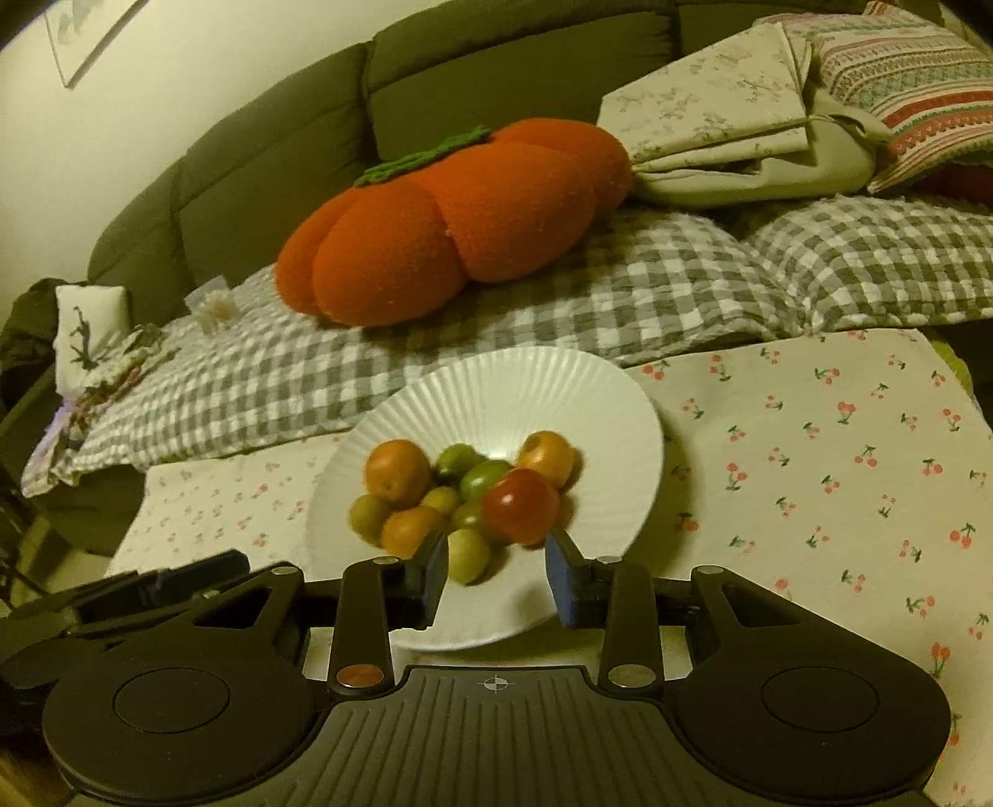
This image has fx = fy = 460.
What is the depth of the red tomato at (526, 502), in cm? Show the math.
Actual size ~ 3.7 cm
Edges: (498, 536), (546, 479)
Apparent size = sqrt((546 - 498)**2 + (536 - 479)**2) = 75 px
Distance from the camera = focal length * actual size / apparent size = 460 * 3.7 / 75 = 22.7 cm
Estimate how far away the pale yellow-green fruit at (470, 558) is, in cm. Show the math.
Actual size ~ 2.8 cm
Edges: (470, 529), (471, 584)
Apparent size = sqrt((471 - 470)**2 + (584 - 529)**2) = 55 px
Distance from the camera = focal length * actual size / apparent size = 460 * 2.8 / 55 = 23.4 cm
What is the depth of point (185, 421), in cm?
44.4
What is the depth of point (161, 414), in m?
0.470
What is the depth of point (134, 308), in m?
0.935
